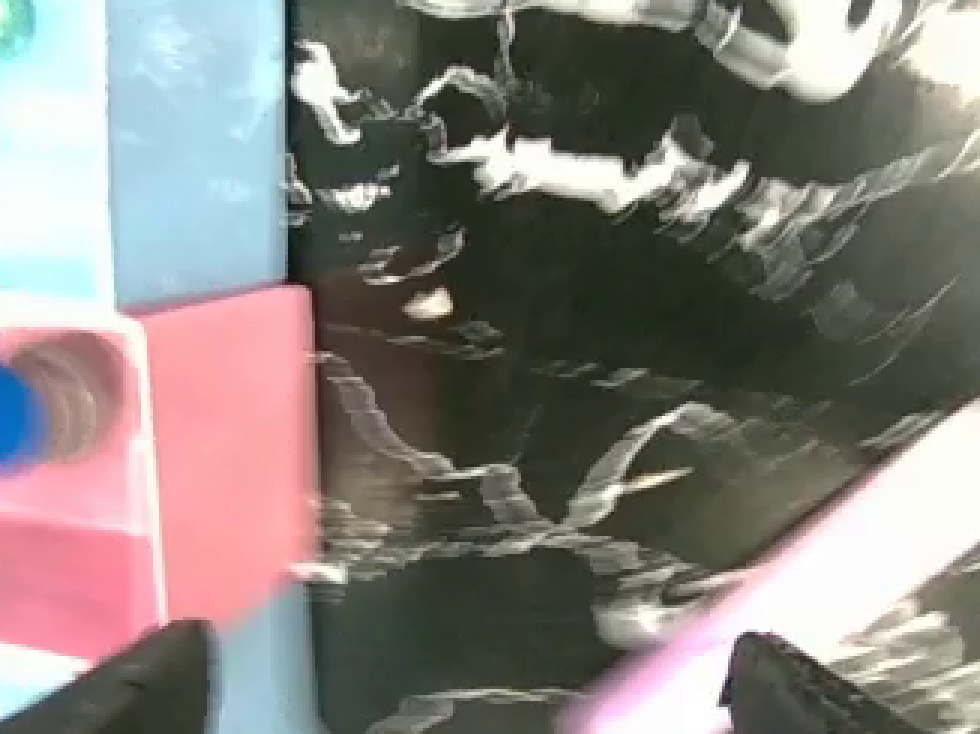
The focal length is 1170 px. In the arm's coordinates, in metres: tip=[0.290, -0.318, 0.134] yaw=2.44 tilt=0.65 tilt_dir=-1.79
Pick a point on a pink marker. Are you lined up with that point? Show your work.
Pink marker: pixel (978, 471)
Spot straight below the gripper: (660, 432)
Error right in the picture ~ 0.067 m
Error up in the picture ~ -0.001 m
Picture right, in the arm's axes = (cos(yaw), sin(yaw)) = (cos(2.44), sin(2.44)) = (-0.764, 0.645)
Picture up, in the arm's axes = (-sin(yaw), cos(yaw)) = (-0.645, -0.764)
Move = error right * picture right + error up * picture up = 0.067 * (-0.764, 0.645) + (-0.001) * (-0.645, -0.764) = (-0.051, 0.044) m
Goal = tip + move = (0.290, -0.318) + (-0.051, 0.044) = (0.239, -0.274) m
Length of the move = sqrt((-0.051)**2 + 0.044**2) = 0.067 m
Lined up (within 0.02 m)? 0.067 >= 0.02, so no
